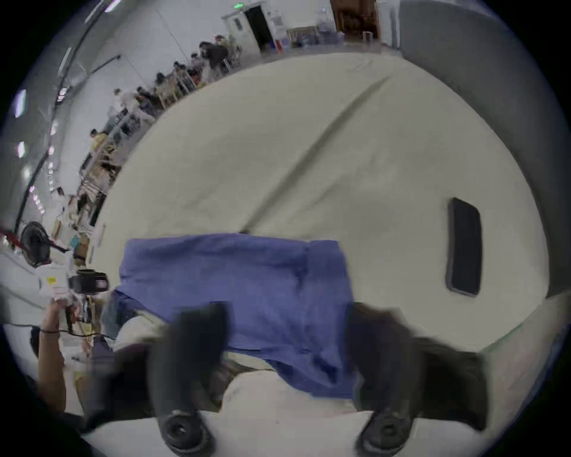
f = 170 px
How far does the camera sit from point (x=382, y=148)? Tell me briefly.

Depth: 12.0 inches.

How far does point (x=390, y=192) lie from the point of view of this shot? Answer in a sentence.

I'd estimate 10.4 inches.

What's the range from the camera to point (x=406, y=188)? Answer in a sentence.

It's 10.3 inches away.

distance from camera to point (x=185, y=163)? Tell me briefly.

Around 19.7 inches.

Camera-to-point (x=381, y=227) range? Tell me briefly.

9.8 inches or so.

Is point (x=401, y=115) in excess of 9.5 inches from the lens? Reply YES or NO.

YES

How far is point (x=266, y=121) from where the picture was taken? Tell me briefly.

Maybe 18.6 inches.

